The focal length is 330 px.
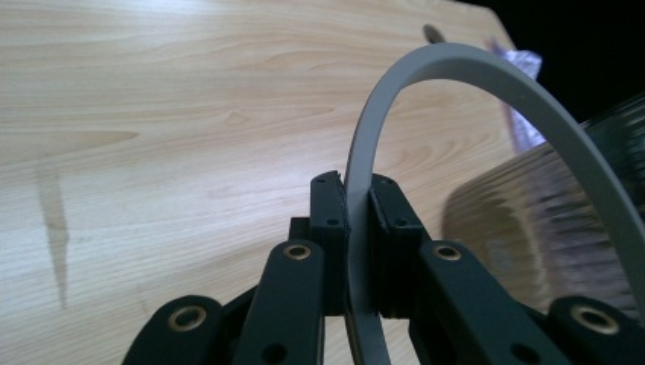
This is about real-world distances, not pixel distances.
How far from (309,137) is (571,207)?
212 mm

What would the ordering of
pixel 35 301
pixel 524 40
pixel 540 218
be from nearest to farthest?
pixel 35 301, pixel 540 218, pixel 524 40

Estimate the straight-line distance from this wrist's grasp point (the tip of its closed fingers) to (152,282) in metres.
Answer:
0.149

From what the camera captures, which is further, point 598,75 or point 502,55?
point 598,75

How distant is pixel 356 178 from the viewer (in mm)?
97

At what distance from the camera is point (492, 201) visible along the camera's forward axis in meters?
0.306

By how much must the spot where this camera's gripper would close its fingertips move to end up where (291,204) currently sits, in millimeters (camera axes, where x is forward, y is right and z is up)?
(150, -34, -10)

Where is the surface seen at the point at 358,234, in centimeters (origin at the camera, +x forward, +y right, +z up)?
(9.1, 1.0, -1.4)

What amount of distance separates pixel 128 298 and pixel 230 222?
76 millimetres

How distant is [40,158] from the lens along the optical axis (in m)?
0.192

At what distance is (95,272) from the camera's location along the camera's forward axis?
0.185 meters

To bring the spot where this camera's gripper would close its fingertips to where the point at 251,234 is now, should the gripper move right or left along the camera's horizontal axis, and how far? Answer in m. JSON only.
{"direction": "left", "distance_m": 0.061}

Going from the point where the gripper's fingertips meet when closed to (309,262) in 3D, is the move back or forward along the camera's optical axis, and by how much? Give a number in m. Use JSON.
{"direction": "back", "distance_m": 0.045}

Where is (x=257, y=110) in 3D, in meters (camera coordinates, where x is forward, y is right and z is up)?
(0.281, -0.055, 0.062)

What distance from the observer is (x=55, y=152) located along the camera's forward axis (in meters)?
0.197

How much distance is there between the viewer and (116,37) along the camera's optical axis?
0.795 feet

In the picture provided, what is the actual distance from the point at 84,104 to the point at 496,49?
2.038 ft

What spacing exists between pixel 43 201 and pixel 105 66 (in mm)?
104

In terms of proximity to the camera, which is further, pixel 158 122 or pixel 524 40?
pixel 524 40

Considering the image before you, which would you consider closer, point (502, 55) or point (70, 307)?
point (70, 307)

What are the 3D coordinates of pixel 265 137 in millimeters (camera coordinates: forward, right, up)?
(274, -47, 37)

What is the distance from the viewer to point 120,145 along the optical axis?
0.217 metres

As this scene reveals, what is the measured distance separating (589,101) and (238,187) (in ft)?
4.363

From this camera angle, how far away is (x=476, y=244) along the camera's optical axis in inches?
11.94

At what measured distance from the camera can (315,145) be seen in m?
0.299

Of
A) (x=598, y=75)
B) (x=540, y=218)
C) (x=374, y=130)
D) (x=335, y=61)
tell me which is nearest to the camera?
(x=374, y=130)

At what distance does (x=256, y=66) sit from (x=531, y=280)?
0.968 ft
